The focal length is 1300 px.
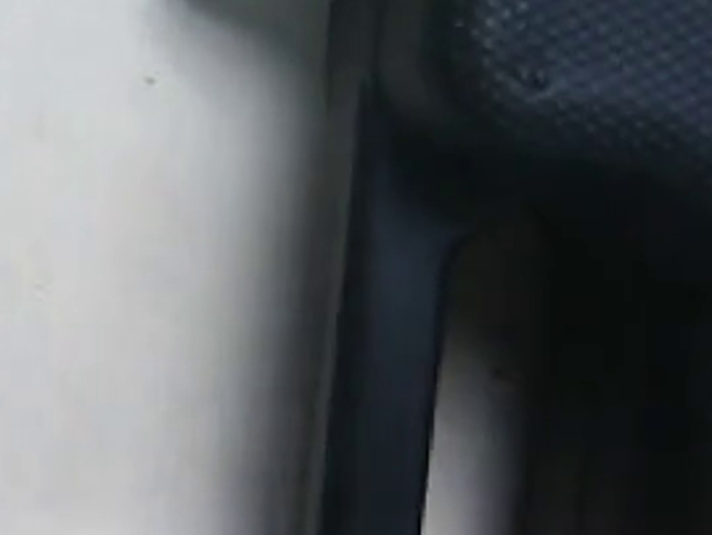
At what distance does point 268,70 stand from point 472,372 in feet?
0.174

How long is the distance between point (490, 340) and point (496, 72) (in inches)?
2.63

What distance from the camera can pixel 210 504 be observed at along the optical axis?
7.38 inches

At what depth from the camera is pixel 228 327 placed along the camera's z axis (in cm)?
18.7

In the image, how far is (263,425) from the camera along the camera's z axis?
0.619ft

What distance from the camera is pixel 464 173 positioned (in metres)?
0.150

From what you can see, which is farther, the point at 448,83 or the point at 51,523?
the point at 51,523

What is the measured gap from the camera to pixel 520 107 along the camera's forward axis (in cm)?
13.4

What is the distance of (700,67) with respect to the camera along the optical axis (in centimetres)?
14.1

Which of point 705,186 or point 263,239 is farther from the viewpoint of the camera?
point 263,239

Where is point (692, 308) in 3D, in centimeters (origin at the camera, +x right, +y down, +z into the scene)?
(3.9, 0.5, 15.2)

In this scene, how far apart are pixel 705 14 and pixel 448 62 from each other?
29 mm

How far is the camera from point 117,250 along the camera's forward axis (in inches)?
7.22

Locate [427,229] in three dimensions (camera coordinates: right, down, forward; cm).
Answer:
(0.8, -0.4, 15.0)

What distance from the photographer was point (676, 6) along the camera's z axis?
14.0cm

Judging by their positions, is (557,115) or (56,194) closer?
(557,115)

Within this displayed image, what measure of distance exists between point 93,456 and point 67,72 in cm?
5.4

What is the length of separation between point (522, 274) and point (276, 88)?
1.78 inches

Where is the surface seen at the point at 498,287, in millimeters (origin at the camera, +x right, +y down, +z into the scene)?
(21, 3, 193)

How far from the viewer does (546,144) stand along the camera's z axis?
13.7 cm

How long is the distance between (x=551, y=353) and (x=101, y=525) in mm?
69
